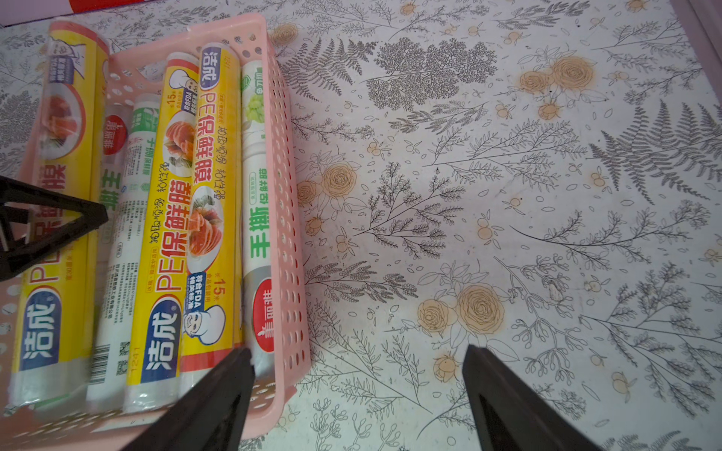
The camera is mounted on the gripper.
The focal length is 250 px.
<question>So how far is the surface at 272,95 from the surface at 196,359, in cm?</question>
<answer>They're about 22.2 cm apart.</answer>
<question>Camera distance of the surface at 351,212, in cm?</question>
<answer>Looks like 26.9 cm.</answer>
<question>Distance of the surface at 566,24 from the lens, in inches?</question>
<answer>Approximately 11.8 in.</answer>
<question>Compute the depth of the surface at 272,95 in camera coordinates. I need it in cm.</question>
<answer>25.3 cm, roughly.</answer>
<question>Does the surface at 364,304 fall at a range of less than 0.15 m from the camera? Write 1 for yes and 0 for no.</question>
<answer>0</answer>
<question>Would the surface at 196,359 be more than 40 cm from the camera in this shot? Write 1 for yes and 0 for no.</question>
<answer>0</answer>
